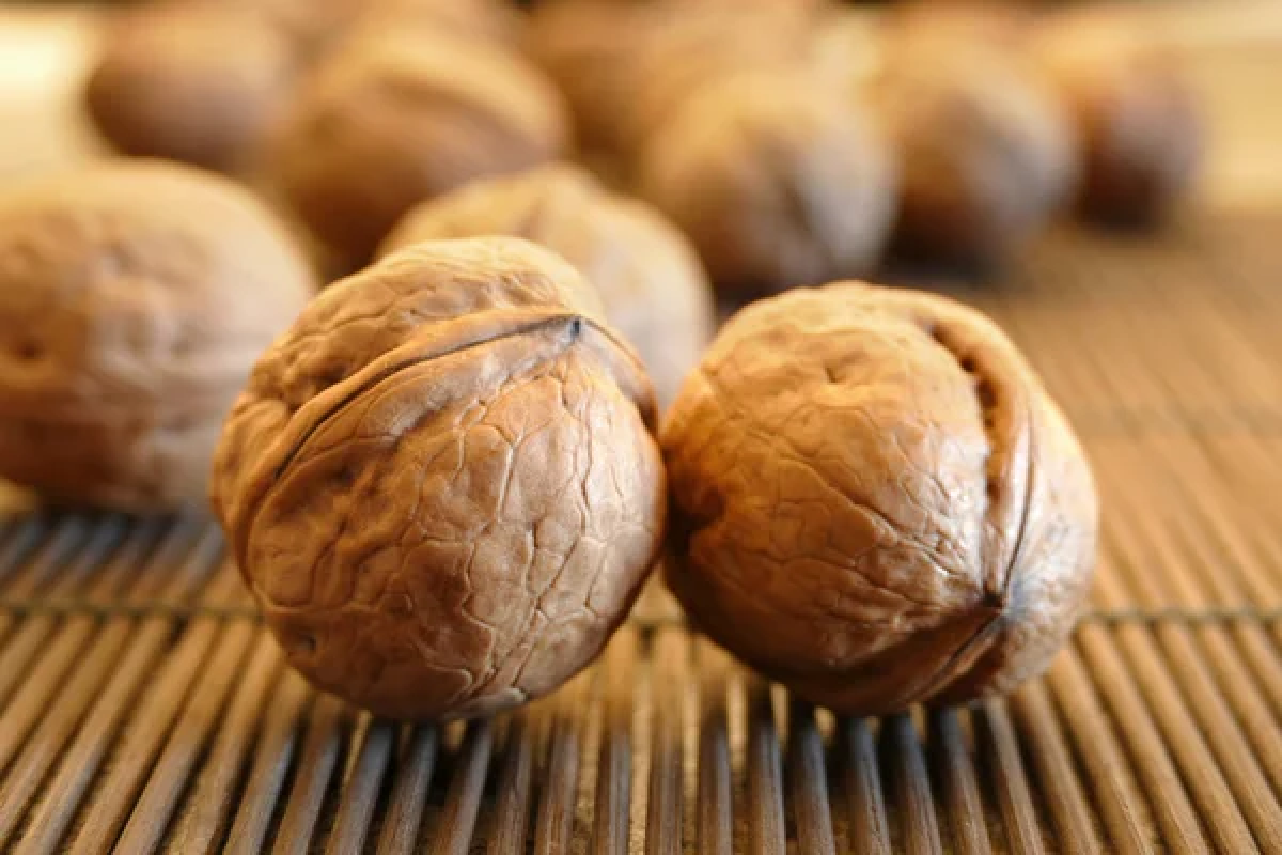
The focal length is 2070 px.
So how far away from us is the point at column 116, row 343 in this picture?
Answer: approx. 190 millimetres
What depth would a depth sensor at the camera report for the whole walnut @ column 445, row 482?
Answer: approx. 148 millimetres
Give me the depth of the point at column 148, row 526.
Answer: approx. 199 millimetres
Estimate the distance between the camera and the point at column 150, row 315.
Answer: approx. 191 millimetres
